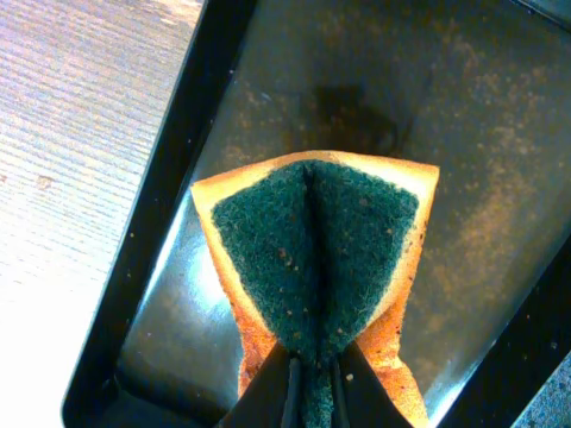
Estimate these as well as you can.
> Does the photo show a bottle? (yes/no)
no
